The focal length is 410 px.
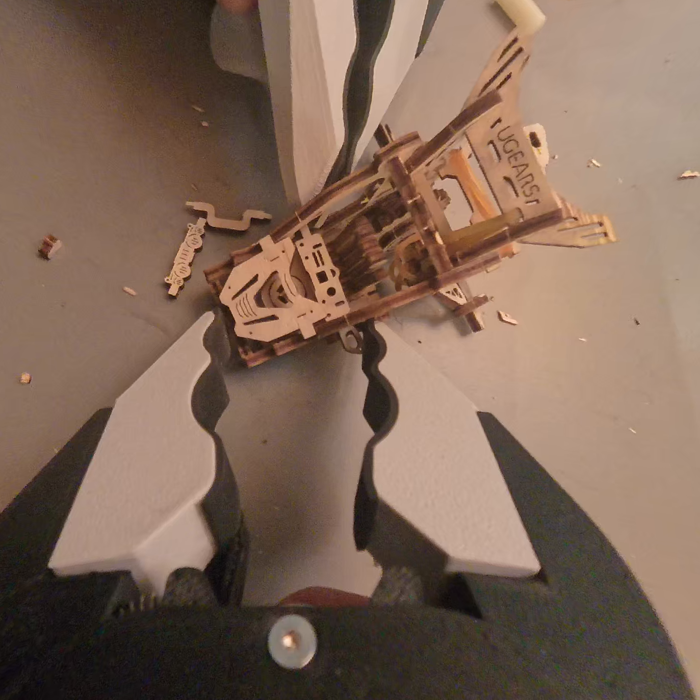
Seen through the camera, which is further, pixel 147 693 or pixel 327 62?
pixel 327 62

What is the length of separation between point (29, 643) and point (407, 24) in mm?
176

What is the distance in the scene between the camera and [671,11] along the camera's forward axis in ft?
0.823

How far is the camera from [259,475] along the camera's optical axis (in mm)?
143

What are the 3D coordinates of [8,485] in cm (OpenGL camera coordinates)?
(-11.1, -4.4, -11.9)

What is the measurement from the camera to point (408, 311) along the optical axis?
0.173m

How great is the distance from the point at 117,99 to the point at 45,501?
0.529 feet

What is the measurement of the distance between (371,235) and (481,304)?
0.200 ft

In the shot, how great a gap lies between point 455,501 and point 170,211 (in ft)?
0.468

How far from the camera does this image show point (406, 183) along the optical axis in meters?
0.120

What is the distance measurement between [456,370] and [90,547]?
14.3 cm

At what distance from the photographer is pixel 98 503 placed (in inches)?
2.53

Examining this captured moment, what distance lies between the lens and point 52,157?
0.144m

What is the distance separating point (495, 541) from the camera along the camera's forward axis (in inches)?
2.67

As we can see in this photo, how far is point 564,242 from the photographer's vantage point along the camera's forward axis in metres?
0.115

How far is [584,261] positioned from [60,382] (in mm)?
222

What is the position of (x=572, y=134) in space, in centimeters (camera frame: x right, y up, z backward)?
(10.4, 10.3, -21.5)

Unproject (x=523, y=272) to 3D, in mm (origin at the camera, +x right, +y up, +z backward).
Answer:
(74, 34, -191)

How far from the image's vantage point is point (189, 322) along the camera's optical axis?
0.147 metres
